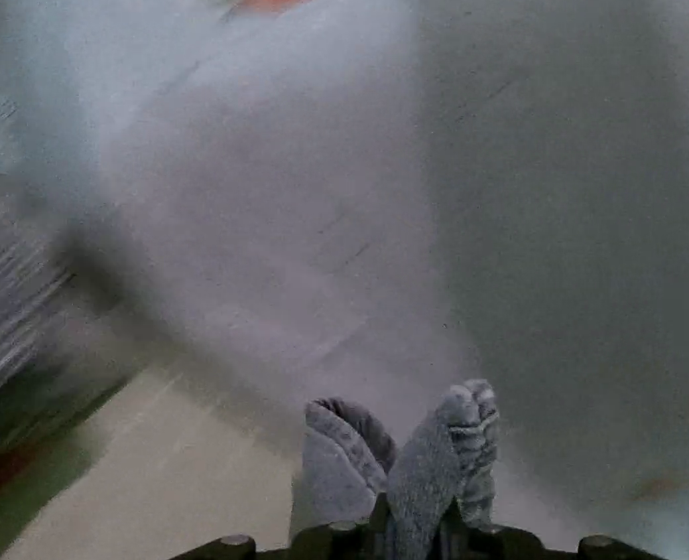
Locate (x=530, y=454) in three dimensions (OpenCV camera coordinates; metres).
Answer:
(0.149, 0.138, 0.359)

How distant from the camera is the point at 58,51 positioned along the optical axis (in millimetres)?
298

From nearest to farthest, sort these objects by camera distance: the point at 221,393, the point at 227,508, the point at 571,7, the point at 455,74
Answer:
1. the point at 571,7
2. the point at 455,74
3. the point at 227,508
4. the point at 221,393

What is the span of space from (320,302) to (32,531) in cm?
25.6

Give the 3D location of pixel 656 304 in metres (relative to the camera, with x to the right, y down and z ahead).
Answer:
(0.188, 0.007, 0.259)

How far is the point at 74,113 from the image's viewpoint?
31.4 cm

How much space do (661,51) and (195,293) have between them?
330 millimetres

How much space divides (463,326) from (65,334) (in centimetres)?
27.7

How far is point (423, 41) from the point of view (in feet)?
0.890

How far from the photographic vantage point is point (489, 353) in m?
0.342

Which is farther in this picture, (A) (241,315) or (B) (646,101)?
(A) (241,315)

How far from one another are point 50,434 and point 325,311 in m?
0.218

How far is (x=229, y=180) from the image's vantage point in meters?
0.326

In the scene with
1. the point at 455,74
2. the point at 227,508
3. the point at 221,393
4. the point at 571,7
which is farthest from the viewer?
the point at 221,393

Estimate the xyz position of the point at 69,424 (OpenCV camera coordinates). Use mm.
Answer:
(-208, 93, 316)

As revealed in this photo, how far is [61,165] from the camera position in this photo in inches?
13.01

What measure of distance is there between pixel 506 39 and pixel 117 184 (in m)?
0.267

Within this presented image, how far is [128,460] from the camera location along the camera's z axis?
314 millimetres

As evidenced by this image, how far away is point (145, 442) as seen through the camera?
0.331 metres

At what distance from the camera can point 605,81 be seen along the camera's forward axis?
0.225 metres

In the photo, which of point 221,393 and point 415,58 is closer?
point 415,58

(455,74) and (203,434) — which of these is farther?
(203,434)
